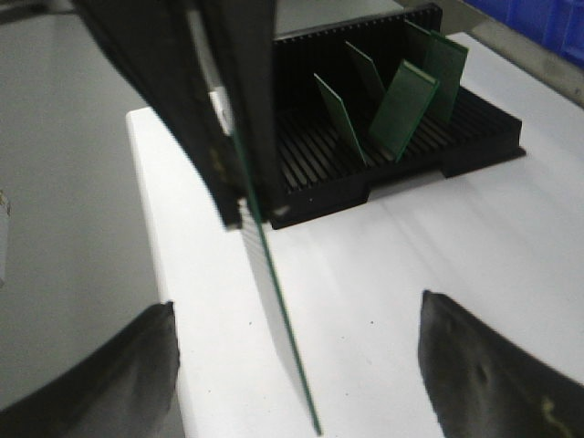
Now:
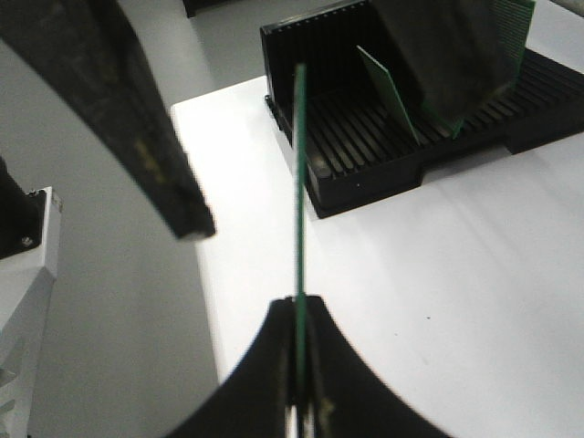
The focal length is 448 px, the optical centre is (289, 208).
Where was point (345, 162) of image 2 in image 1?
[299, 178]
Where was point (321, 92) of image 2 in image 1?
[277, 112]
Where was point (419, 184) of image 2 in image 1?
[365, 201]
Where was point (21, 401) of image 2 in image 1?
out of view
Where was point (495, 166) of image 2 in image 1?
[431, 188]
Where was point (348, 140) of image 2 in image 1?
[302, 157]
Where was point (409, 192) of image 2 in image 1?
[356, 208]
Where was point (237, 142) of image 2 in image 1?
hidden
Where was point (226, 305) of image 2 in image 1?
[182, 310]
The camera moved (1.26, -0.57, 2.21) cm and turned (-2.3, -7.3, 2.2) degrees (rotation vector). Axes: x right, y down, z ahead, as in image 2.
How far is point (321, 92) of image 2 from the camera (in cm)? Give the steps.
Same point in image 1: (277, 112)
Lens distortion: small
Without the rotation = (277, 112) rotated by (2.3, 7.3, -2.2) degrees = (330, 92)
Shift in x = 330 - 321 = 9 px, too small to triangulate
Estimated depth ≈ 47.4 cm
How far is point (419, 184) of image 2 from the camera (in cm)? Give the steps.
Same point in image 1: (365, 201)
Lens distortion: small
Without the rotation = (365, 201) rotated by (2.3, 7.3, -2.2) degrees = (425, 178)
Shift in x = 425 - 419 = 6 px, too small to triangulate
Estimated depth ≈ 38.6 cm
